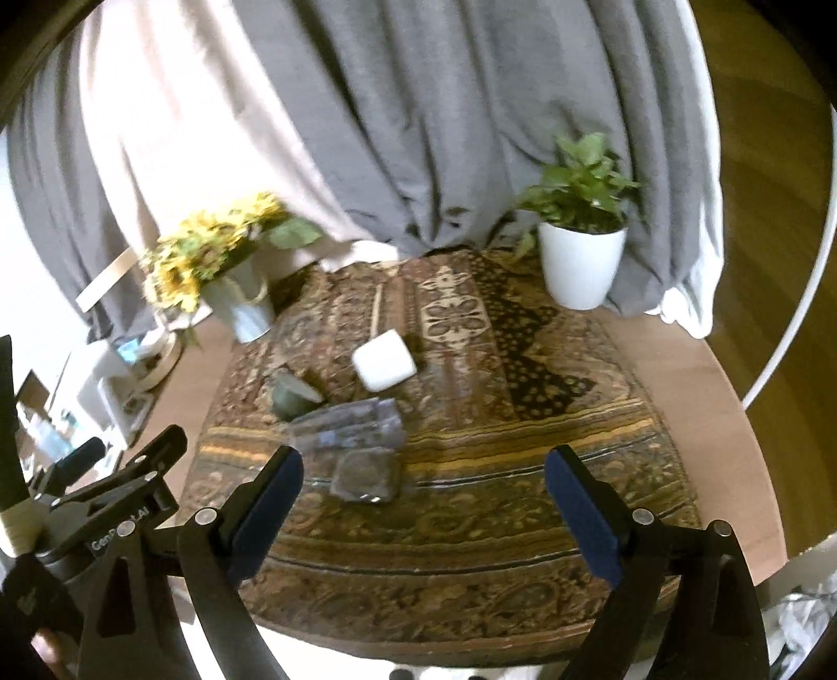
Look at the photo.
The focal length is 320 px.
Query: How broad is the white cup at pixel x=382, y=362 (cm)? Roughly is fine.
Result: approx. 7 cm
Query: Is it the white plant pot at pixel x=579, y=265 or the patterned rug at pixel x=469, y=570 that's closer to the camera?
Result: the patterned rug
